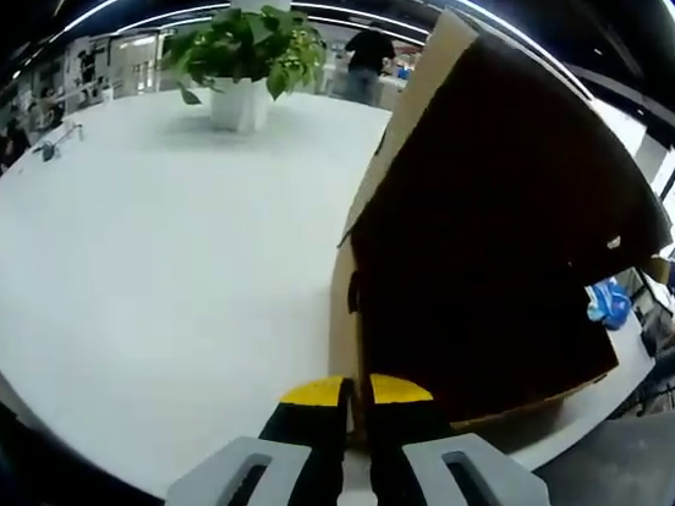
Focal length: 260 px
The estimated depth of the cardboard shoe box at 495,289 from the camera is 0.234 metres.
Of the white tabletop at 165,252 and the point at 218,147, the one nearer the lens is the white tabletop at 165,252.
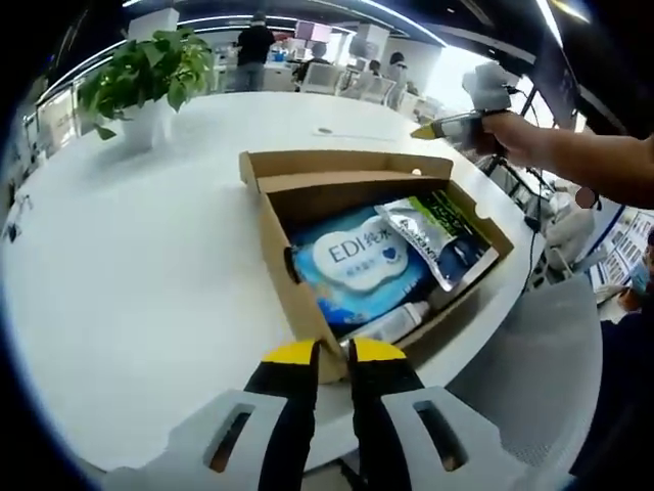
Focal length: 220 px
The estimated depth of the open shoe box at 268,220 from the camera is 0.175 metres.
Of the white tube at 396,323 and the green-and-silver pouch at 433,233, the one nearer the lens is the white tube.
